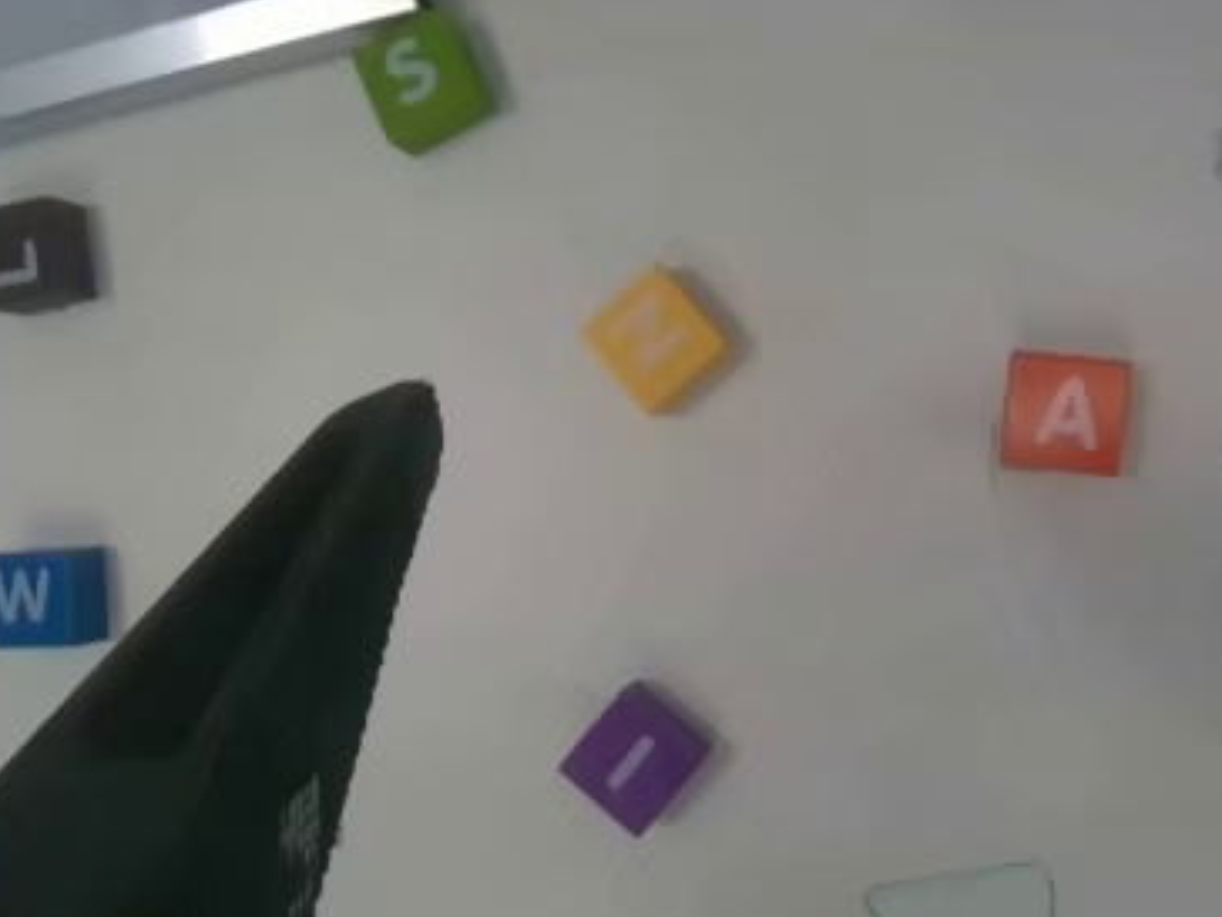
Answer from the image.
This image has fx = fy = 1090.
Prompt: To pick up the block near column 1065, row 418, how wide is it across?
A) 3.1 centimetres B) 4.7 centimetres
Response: A) 3.1 centimetres

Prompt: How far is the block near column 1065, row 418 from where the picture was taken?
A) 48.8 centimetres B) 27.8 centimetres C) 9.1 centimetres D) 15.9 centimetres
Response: B) 27.8 centimetres

